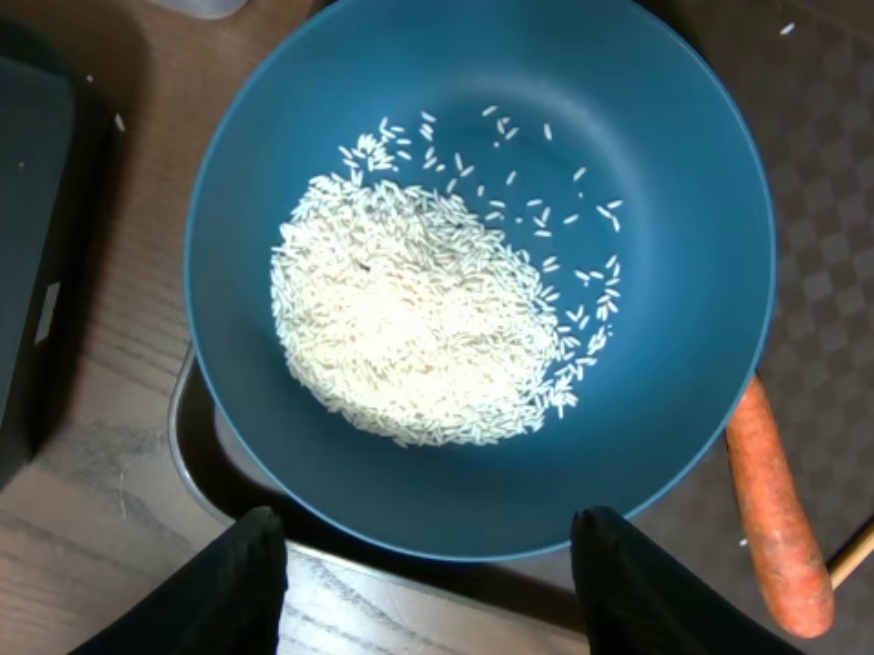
Please say if the carrot near [783, 546] is on the left or right of the tool.
right
Does the end effector need a leftward or rightward shift to align with the blue bowl near [585, 70]?
right
Would the gripper still be short of the blue bowl near [585, 70] after advancing 40 cm in the direction it points?
No
